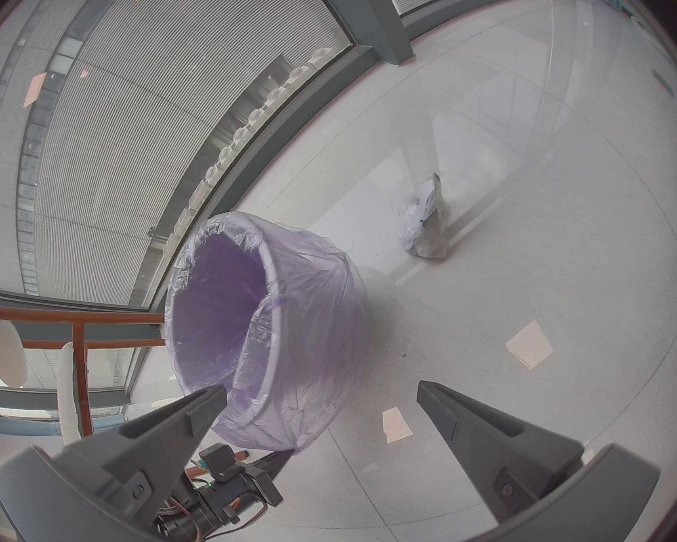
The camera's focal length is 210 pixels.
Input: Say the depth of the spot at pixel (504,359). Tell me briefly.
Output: Looks like 0.248m.
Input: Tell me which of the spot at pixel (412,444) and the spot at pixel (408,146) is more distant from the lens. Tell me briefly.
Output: Looks like the spot at pixel (408,146).
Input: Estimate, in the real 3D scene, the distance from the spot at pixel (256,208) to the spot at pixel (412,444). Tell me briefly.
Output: About 0.647m.
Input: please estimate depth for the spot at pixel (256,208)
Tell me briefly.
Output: About 0.550m.
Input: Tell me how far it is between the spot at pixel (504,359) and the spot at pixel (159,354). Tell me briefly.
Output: 1.287m
